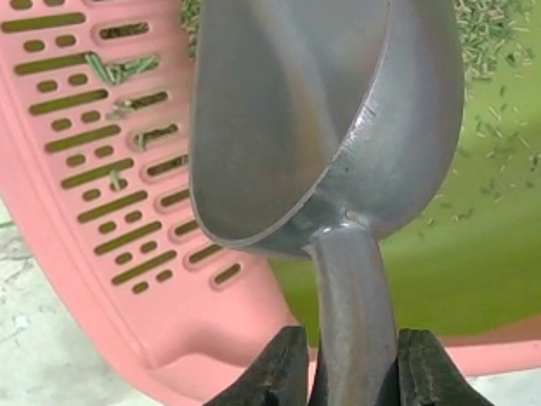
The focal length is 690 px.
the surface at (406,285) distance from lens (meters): 0.356
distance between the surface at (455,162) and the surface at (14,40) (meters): 0.219
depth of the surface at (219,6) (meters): 0.209
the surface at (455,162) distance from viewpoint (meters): 0.359
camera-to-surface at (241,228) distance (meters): 0.168
